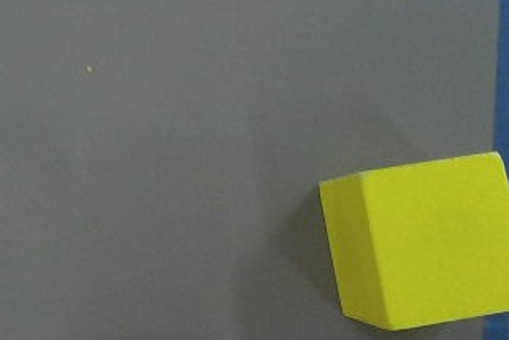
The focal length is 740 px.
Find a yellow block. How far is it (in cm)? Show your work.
Location: (425, 237)
Opposite edges: (414, 165), (441, 321)
Apparent size = √((441 − 414)² + (321 − 165)²) = 158 px
Actual size ≈ 5.1 cm
Depth = focal length × actual size / apparent size = 740 × 5.1 / 158 = 23.9 cm
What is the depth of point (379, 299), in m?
0.247
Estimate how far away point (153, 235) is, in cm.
29.4
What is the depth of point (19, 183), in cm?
29.5
